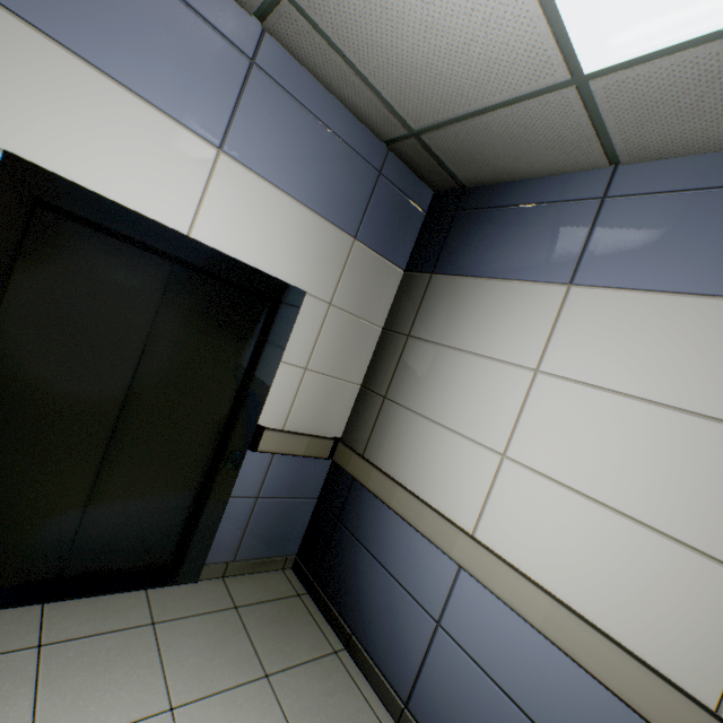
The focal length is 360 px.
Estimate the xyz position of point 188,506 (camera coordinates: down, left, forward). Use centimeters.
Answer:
(98, 117, 245)

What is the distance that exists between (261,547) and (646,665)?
233cm

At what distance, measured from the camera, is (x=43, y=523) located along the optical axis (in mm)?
1966

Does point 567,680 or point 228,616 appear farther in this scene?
point 228,616

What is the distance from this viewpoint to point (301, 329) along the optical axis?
2.51m

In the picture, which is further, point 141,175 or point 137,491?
point 137,491

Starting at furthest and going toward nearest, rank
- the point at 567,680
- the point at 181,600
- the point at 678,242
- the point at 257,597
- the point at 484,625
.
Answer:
the point at 257,597, the point at 181,600, the point at 484,625, the point at 678,242, the point at 567,680

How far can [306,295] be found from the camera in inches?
97.3

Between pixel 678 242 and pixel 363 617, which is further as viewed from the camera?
pixel 363 617

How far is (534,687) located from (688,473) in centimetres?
115

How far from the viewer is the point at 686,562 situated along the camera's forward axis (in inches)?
54.4

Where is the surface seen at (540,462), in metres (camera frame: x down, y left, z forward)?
(0.52, -0.91, 1.84)

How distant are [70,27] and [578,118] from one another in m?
2.28

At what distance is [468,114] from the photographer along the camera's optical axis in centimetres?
200

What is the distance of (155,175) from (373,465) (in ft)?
7.06

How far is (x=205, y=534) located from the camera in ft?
7.93

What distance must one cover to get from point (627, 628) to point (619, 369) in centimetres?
107

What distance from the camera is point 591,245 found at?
6.37 ft

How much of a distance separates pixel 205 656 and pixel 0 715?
0.82 m

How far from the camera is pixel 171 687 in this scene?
1.77 meters

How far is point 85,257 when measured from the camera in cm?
180

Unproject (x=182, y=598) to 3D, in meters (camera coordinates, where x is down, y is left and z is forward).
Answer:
(1.51, 1.14, 2.30)

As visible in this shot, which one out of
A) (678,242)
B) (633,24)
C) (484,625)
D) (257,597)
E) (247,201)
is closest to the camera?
(633,24)
